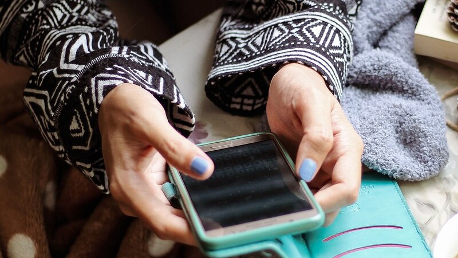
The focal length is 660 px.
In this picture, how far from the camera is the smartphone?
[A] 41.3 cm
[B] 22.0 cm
[A] 41.3 cm
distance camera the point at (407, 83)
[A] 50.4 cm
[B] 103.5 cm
[A] 50.4 cm
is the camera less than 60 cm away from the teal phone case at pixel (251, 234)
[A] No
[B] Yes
[B] Yes
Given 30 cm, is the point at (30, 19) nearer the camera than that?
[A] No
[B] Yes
[A] No
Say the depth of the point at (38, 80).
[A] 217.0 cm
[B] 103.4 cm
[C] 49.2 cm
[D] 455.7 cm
[C] 49.2 cm
